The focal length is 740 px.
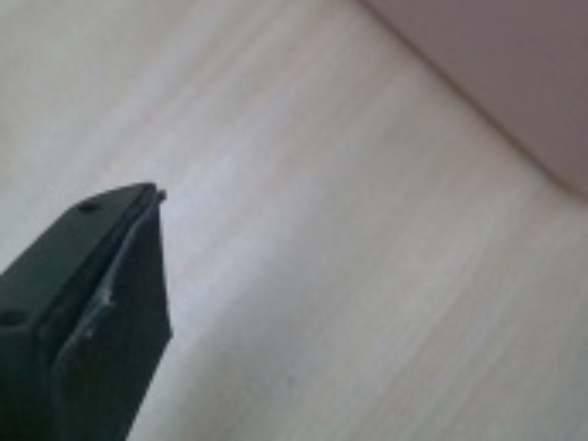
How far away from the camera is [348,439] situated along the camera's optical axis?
157 millimetres

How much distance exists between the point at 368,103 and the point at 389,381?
0.215 ft

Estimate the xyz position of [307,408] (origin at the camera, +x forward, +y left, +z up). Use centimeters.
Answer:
(15.8, -0.3, -4.0)

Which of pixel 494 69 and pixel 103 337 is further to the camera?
pixel 494 69

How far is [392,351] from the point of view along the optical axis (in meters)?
0.163

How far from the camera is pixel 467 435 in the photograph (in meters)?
0.159

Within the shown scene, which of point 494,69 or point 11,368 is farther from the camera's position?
point 494,69

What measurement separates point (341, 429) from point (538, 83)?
0.275ft

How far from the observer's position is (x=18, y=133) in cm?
16.8

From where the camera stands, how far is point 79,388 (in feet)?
0.245

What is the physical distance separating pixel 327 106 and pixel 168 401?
76mm

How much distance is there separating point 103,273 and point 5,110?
0.334 feet

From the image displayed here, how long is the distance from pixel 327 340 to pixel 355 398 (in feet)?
0.044

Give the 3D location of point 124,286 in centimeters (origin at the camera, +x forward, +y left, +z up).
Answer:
(8.6, 1.9, -0.7)

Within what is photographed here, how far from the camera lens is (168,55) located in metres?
0.176

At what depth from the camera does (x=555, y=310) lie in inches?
6.59

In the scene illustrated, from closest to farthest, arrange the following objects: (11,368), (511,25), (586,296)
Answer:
(11,368)
(511,25)
(586,296)

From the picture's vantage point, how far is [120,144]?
16.9cm

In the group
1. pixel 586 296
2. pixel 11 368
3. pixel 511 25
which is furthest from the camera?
pixel 586 296

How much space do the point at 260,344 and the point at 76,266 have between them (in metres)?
0.086

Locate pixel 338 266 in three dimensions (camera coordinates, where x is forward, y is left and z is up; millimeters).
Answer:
(167, -10, -10)

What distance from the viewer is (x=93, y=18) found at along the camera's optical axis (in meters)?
0.177
